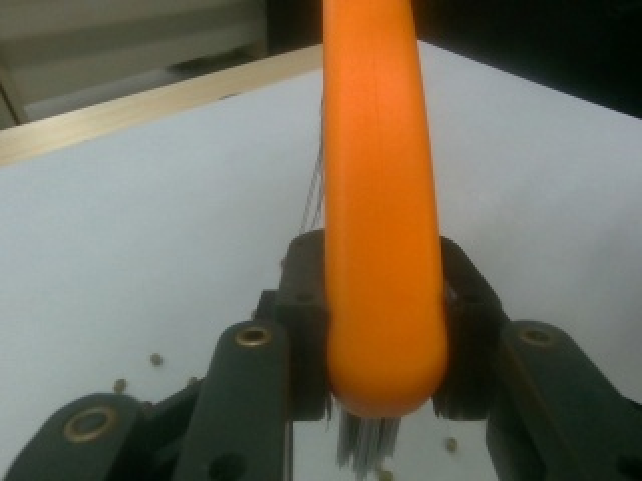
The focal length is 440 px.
> which is deeper point column 464, row 133 or point column 406, row 335
Return JSON.
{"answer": "point column 464, row 133"}
> which is deeper point column 157, row 93 or point column 540, row 185
Return JSON.
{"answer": "point column 157, row 93"}
> which is deeper point column 27, row 153 or point column 464, row 95
Return JSON.
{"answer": "point column 464, row 95"}
> In this picture, how far from the camera is point column 301, row 279 (centimetres)? Return JSON.
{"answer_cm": 8.5}
